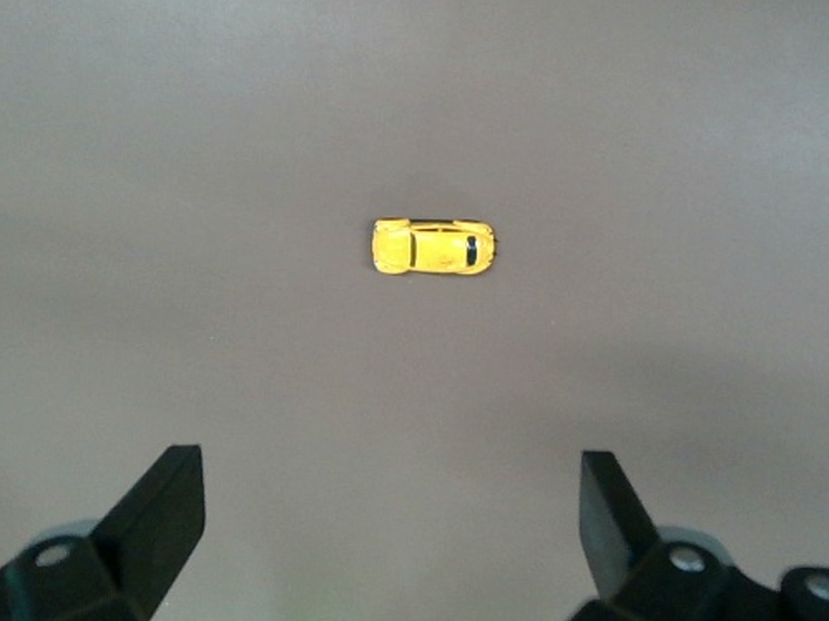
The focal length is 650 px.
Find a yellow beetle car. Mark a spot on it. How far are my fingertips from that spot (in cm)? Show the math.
Where the fingertips would meet: at (397, 464), depth ≈ 16.4 cm
Yellow beetle car: at (426, 244), depth ≈ 54.4 cm
Forward = object depth - fingertip depth = 54.4 - 16.4 = 38.0 cm
Right of the fingertips ≈ 0.0 cm
Down from the fingertips ≈ -4.7 cm
Total distance = √(forward² + right² + down²) = √(38.0² + 0.0² + (-4.7)²) = 38.3 cm
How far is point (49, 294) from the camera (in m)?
0.607
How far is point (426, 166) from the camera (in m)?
0.575
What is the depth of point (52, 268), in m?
0.603
